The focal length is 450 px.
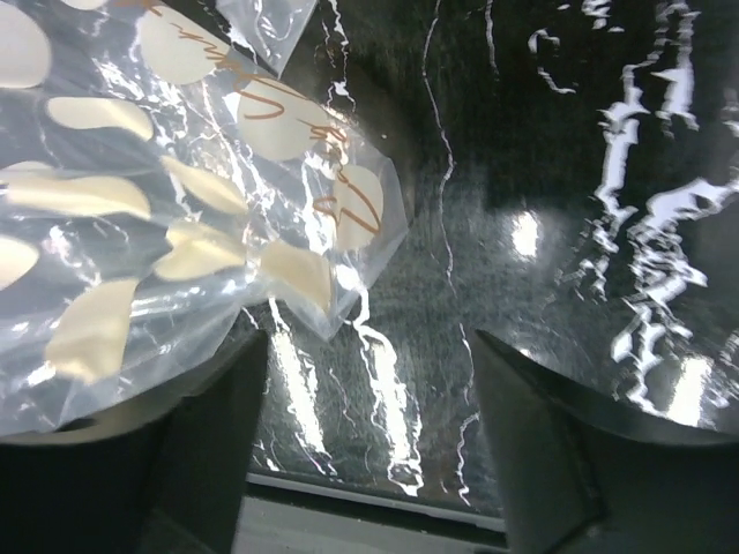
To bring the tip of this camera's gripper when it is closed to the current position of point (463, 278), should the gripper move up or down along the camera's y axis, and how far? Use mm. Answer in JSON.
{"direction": "up", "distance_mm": 21}

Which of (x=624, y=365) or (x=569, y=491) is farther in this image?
(x=624, y=365)

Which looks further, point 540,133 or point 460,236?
point 460,236

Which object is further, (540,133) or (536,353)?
(536,353)

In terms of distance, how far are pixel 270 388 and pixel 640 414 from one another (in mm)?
237

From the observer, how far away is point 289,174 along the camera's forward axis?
0.198 meters

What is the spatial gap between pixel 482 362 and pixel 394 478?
19.2 cm

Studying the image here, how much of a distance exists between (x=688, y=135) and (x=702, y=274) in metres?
0.055

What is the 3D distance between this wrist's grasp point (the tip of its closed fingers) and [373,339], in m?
0.089

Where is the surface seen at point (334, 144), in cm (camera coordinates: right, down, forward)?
(-1.6, -5.5, 18.2)

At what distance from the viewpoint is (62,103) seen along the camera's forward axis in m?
0.206

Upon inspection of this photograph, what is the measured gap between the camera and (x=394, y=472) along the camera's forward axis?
29.7cm

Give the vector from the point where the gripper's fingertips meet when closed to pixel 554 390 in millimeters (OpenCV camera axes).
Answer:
(39, 3, -56)

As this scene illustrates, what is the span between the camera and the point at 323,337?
0.812ft

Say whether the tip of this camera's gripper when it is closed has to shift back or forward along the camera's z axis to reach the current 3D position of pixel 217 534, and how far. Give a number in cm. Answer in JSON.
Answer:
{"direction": "back", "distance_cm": 4.7}

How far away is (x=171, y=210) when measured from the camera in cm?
22.3

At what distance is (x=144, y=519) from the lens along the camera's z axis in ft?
0.232

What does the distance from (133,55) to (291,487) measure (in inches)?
11.88

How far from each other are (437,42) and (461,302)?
0.109 meters

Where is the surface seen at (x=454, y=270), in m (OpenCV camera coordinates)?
(0.036, -0.005, 0.201)

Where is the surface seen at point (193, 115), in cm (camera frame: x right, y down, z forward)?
(-7.9, -7.2, 19.5)

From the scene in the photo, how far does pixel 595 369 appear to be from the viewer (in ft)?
0.686

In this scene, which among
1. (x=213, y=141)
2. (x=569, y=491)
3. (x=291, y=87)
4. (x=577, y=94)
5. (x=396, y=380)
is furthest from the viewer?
(x=396, y=380)

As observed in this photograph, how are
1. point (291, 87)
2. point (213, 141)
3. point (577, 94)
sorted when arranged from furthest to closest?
point (213, 141) > point (291, 87) > point (577, 94)

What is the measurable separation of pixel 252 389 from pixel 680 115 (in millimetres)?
161

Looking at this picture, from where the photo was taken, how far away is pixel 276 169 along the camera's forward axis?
0.199 meters

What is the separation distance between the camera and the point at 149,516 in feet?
0.236
